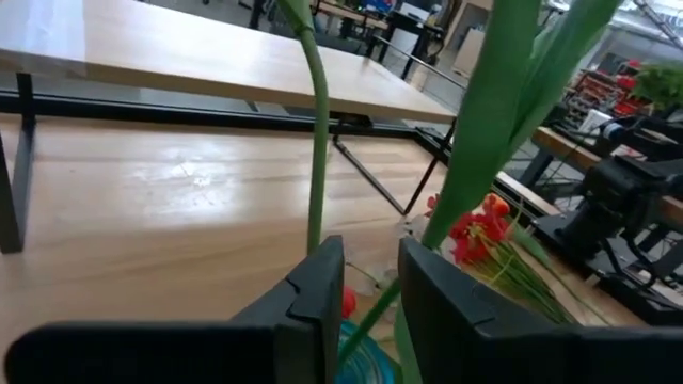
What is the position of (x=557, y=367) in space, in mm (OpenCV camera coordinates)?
(24, 20, 39)

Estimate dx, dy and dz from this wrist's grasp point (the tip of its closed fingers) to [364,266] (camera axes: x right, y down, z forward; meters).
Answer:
(0.011, 0.055, 0.248)

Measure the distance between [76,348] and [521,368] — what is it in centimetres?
5.2

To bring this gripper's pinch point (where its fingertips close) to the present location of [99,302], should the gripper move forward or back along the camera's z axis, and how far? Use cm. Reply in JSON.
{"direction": "forward", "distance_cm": 12.3}

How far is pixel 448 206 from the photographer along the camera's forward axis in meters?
0.113

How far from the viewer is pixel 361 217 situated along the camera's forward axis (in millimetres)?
432

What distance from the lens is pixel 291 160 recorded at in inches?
19.26

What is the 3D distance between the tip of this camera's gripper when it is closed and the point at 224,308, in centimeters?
19.5

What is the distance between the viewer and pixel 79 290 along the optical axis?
9.22 inches

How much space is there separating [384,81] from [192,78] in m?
0.254

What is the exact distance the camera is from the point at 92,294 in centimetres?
23.5

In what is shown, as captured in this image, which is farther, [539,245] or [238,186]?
[539,245]

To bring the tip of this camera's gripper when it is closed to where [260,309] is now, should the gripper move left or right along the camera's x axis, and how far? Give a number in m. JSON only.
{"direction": "left", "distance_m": 0.025}

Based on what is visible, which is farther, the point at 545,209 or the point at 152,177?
the point at 545,209

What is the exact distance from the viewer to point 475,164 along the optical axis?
0.106m

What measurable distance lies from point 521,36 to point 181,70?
216mm

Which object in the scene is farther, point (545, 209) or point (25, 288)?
point (545, 209)

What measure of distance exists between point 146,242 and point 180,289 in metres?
0.057

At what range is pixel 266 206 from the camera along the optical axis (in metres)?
0.383

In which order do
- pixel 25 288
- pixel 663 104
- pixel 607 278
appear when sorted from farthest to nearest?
pixel 663 104, pixel 607 278, pixel 25 288

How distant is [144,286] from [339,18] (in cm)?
384.3

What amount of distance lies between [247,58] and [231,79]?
7.0 cm

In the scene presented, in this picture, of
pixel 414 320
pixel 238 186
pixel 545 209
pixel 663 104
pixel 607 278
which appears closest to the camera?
pixel 414 320

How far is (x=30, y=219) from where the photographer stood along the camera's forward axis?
10.51 inches

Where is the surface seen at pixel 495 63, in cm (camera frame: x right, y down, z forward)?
(4.2, -3.7, 9.5)

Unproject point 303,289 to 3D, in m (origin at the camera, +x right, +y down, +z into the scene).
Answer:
(-0.008, 0.019, 0.070)

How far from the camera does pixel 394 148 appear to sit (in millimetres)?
674
